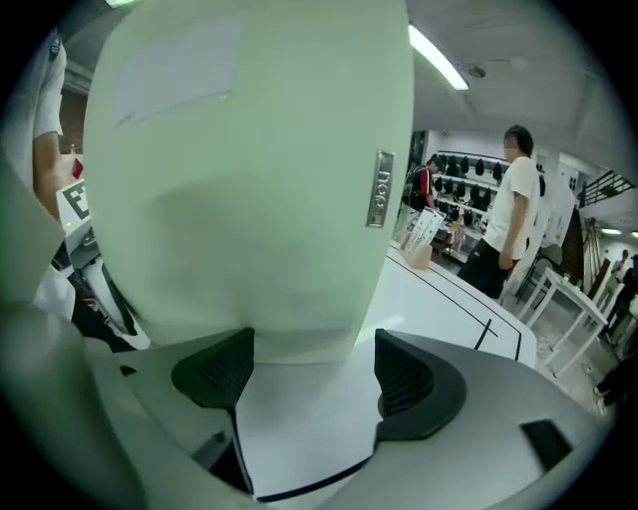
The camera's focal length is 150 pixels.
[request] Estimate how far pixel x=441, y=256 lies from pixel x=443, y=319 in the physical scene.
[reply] around 2.28 m
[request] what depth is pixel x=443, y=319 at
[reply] around 0.20 m
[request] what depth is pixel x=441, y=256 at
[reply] around 1.82 m
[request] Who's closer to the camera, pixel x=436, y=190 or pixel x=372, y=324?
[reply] pixel x=372, y=324
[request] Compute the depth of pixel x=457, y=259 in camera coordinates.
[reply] around 2.04 m
